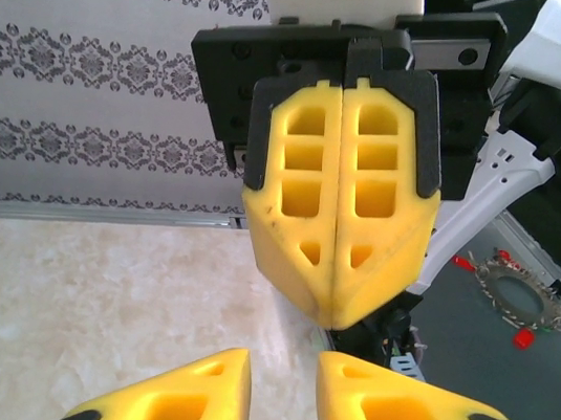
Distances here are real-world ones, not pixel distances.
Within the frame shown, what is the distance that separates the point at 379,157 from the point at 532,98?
351 mm

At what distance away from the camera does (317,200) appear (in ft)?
0.36

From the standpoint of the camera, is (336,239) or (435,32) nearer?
(336,239)

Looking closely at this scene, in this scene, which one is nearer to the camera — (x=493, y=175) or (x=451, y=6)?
(x=451, y=6)

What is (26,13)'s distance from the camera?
19.99 inches

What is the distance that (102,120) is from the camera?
2.017ft

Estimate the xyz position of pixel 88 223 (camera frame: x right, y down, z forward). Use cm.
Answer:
(-28.5, 2.0, 61.1)

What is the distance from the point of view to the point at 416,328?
61.4 cm

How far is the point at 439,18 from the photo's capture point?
0.14m

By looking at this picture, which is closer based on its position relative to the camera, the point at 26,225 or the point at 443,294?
the point at 26,225

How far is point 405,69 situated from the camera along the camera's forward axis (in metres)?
0.12

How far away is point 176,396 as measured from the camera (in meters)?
0.07

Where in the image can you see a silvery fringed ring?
(519, 299)

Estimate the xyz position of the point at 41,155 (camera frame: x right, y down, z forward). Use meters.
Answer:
(-0.365, -0.083, 0.628)

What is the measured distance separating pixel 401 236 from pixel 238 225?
25.37 inches

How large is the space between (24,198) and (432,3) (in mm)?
678

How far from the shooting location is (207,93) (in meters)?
0.15

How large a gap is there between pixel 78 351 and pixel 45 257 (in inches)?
6.10
